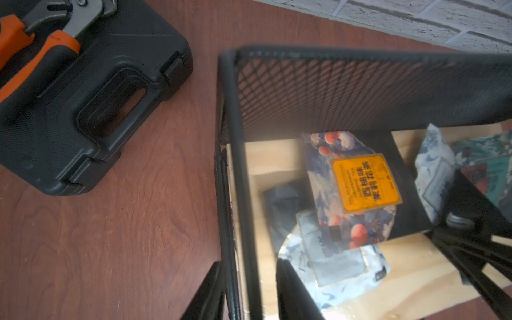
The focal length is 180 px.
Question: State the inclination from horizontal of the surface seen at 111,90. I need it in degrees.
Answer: about 84 deg

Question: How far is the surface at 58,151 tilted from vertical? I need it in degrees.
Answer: about 88 deg

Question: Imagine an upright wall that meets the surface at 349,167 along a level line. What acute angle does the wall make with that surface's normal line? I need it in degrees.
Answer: about 11 deg

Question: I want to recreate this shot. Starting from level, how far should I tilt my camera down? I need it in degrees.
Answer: about 77 deg

